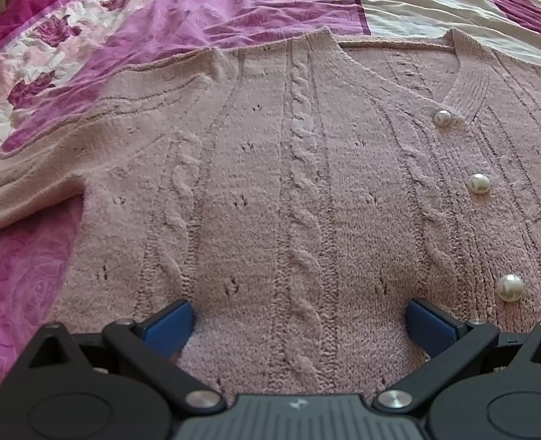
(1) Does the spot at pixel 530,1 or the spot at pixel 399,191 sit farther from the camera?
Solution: The spot at pixel 530,1.
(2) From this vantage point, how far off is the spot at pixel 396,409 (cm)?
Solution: About 5 centimetres.
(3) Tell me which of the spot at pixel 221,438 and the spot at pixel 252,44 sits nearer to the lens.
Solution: The spot at pixel 221,438.
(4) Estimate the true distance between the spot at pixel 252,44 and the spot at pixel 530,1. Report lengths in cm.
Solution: About 74 centimetres.
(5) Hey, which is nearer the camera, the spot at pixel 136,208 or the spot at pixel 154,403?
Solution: The spot at pixel 154,403.
